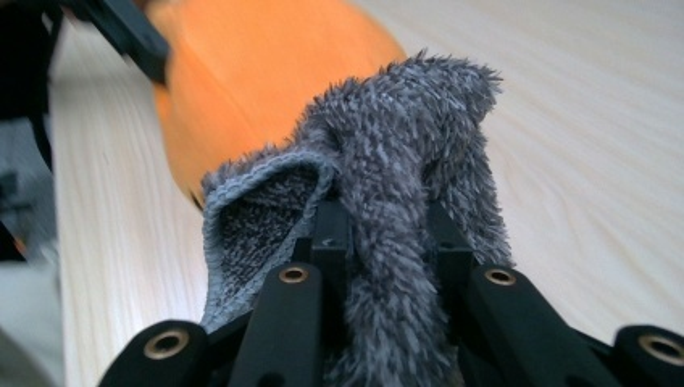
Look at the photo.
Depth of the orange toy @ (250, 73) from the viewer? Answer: around 12.7 cm
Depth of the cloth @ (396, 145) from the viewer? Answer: around 8.6 cm
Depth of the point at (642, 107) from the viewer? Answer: around 24.8 cm
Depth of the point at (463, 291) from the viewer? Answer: around 7.1 cm
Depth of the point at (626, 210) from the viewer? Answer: around 19.1 cm
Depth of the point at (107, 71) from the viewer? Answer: around 31.5 cm
